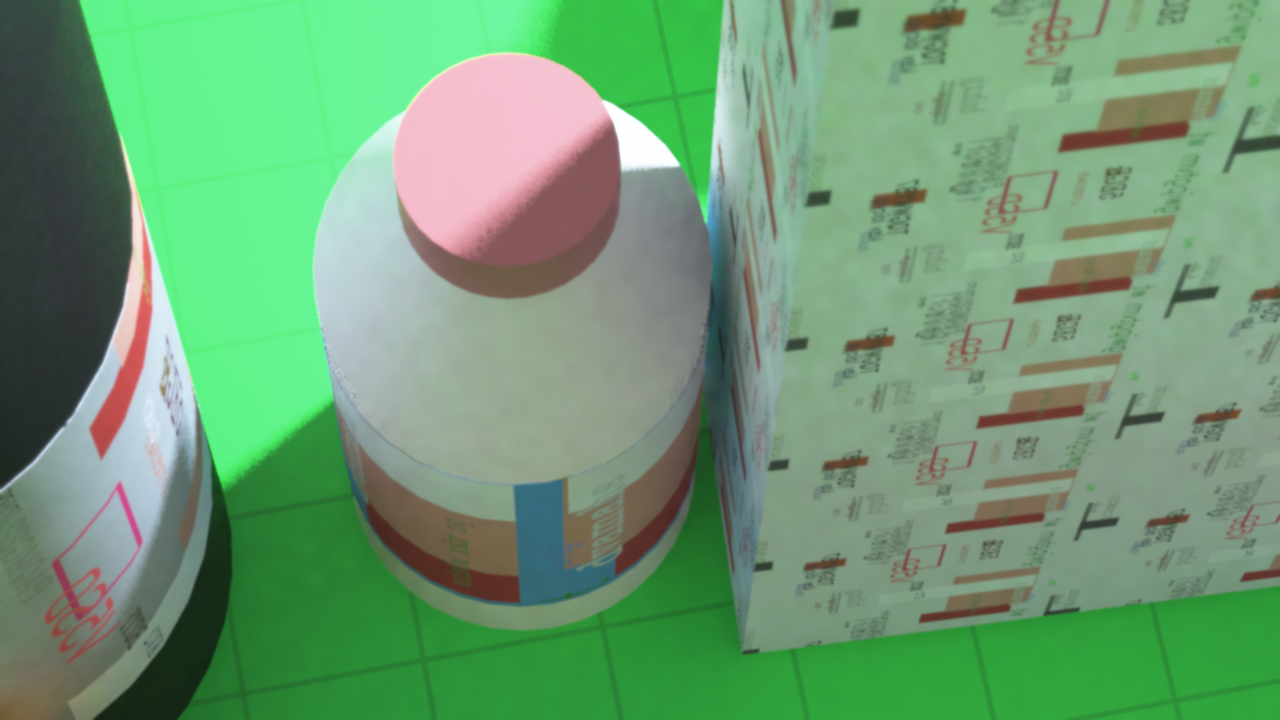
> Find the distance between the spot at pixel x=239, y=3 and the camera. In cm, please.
70.6 cm
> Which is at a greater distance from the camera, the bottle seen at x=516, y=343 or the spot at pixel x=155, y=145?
the spot at pixel x=155, y=145
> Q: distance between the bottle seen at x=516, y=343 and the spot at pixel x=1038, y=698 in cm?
14.2 cm
